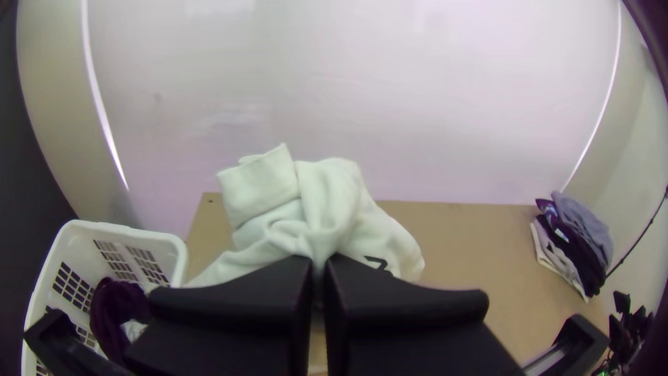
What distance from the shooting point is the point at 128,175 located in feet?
1.940

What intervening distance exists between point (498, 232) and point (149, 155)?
96.9cm

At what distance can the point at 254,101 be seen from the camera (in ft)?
1.595

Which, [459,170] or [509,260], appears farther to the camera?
[459,170]

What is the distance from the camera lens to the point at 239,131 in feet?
1.746

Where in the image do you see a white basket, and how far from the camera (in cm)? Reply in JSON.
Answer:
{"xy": [178, 253], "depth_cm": 36.3}

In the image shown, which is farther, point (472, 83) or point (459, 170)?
point (459, 170)

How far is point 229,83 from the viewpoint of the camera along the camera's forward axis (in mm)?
453

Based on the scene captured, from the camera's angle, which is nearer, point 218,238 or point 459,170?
point 218,238

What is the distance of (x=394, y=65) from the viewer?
442 mm

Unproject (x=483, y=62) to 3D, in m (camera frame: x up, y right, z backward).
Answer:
(0.319, 0.406, -0.418)

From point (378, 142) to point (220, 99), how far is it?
0.385 meters

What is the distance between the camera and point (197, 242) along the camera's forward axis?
39.4cm

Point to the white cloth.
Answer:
(320, 201)

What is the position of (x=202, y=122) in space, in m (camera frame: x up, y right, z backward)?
(0.166, -0.274, -0.509)

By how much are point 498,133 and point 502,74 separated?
18.7cm

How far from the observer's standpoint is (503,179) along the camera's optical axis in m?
0.665

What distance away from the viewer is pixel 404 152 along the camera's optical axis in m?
0.589

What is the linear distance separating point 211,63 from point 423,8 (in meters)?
0.460
